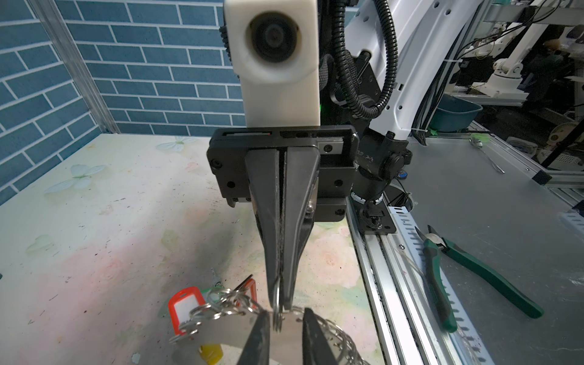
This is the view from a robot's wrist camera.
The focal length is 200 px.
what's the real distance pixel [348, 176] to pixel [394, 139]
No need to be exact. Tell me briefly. My estimate is 9 inches.
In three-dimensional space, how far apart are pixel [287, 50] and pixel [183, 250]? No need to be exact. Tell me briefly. About 14 inches.
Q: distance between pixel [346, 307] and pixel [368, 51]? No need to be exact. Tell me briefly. Best guess: 12 inches.
